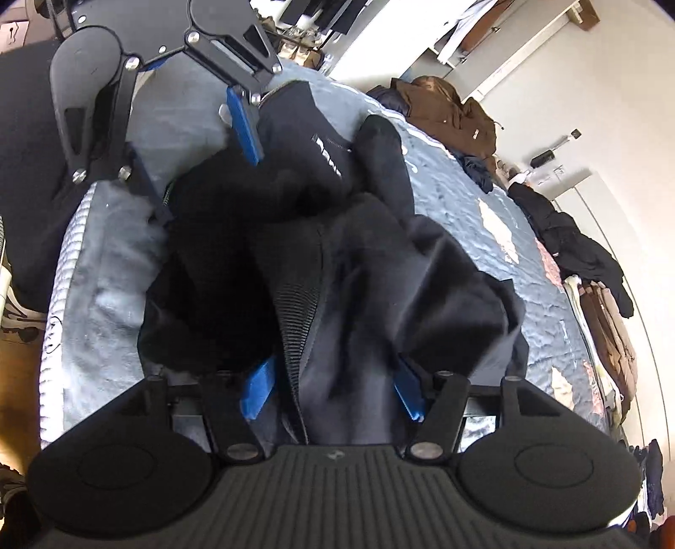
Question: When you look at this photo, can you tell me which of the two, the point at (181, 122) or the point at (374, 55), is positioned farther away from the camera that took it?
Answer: the point at (374, 55)

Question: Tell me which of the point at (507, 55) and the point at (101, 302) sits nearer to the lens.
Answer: the point at (101, 302)

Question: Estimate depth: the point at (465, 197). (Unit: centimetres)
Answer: roughly 75.4 centimetres

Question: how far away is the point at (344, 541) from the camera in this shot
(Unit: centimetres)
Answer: roughly 4.0 centimetres

